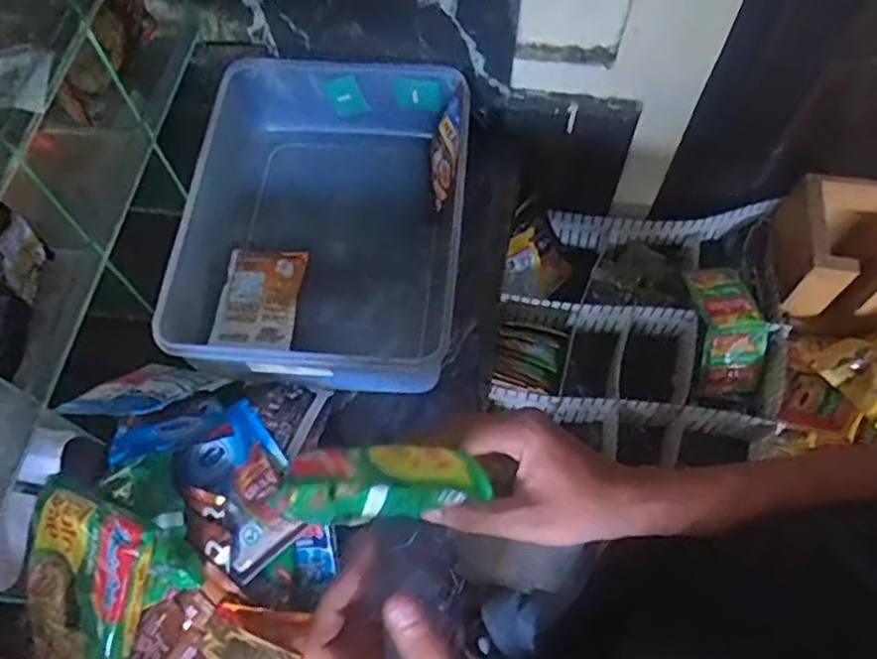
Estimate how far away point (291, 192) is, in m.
0.621
